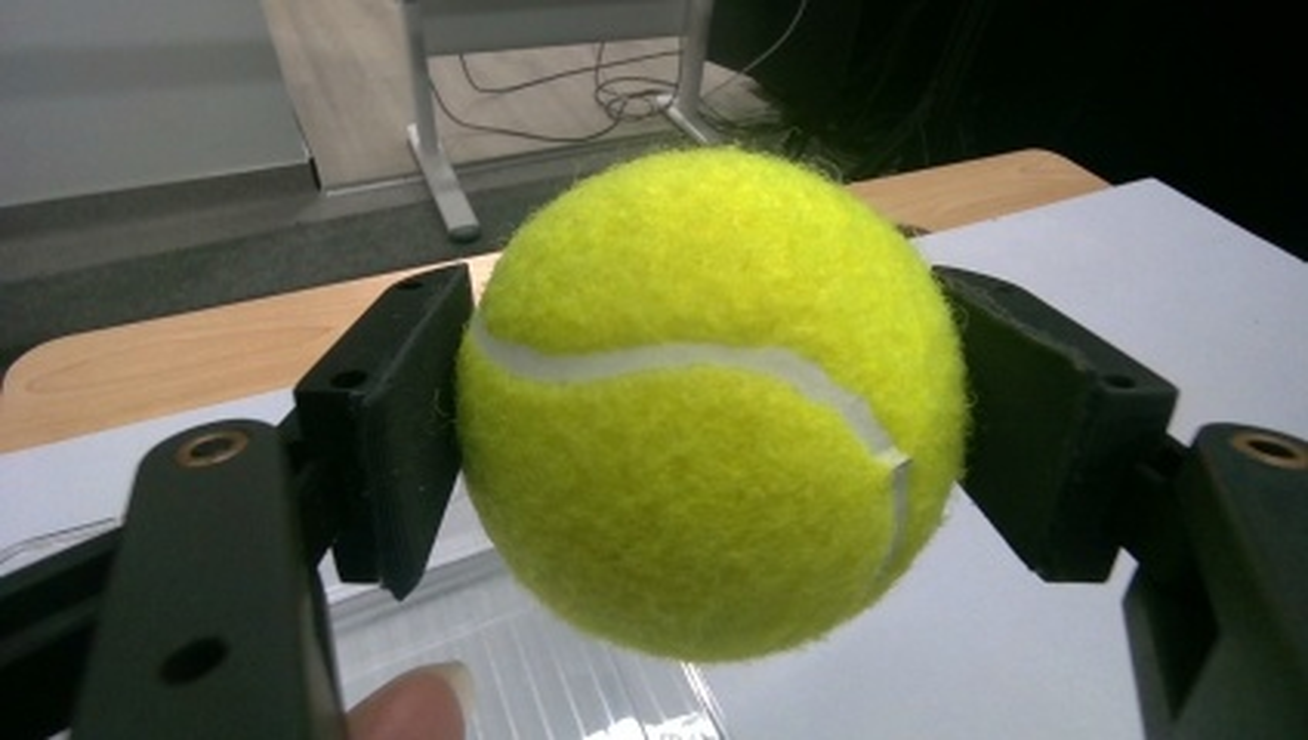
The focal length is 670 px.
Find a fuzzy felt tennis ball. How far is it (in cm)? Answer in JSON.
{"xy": [711, 402], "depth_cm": 7.4}
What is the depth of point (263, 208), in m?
1.567
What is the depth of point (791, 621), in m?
0.082
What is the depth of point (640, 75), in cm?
235.3
